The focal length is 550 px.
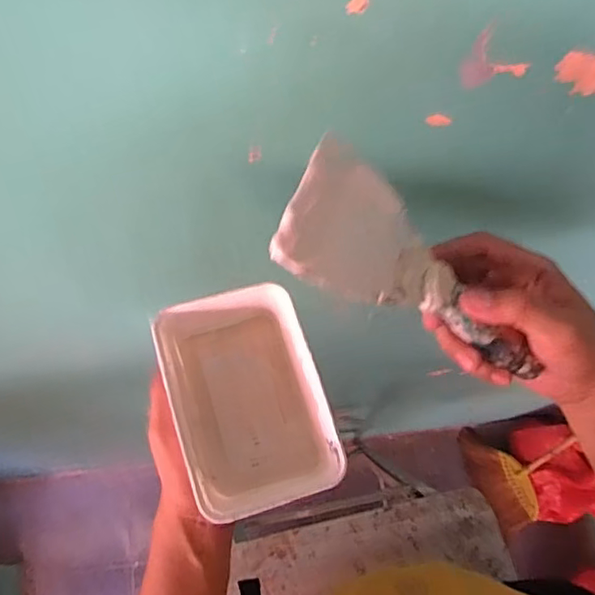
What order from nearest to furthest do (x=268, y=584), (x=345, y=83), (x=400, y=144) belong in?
(x=345, y=83) < (x=400, y=144) < (x=268, y=584)

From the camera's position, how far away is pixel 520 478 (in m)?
1.827

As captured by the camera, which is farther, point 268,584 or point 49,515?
point 49,515

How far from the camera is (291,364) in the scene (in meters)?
0.474

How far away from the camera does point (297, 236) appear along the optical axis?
0.927 feet

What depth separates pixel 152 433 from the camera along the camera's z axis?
43.2 centimetres

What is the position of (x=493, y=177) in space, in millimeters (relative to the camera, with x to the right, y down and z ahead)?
(199, -122, 563)

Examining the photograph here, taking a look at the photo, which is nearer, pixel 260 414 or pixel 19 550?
pixel 260 414

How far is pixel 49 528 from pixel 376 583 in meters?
1.662

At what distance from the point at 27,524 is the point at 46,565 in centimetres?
14.6

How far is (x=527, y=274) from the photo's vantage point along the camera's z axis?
0.351m

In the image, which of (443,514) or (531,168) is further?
(443,514)

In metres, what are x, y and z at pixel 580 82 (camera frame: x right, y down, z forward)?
(0.234, -0.177, 0.457)

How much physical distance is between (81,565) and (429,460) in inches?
47.96

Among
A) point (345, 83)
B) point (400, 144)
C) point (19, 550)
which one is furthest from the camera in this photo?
point (19, 550)

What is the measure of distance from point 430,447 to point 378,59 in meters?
1.736

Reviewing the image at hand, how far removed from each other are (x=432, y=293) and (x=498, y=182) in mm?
304

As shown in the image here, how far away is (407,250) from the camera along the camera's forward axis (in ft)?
1.076

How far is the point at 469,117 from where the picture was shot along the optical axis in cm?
48.4

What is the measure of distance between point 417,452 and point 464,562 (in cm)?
134.5

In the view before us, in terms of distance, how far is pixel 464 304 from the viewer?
32.5cm

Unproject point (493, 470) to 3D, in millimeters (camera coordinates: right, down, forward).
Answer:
(662, 585, 1876)

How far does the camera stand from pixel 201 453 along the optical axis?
0.444 m
